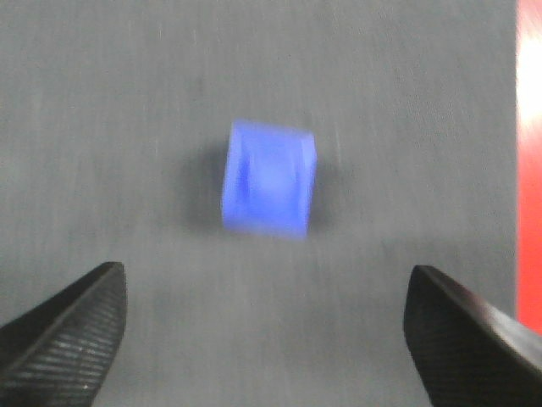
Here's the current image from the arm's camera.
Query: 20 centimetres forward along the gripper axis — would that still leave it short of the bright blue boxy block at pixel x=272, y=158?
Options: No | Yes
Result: No
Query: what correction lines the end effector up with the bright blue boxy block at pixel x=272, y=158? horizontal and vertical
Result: right 0 centimetres, then up 1 centimetre
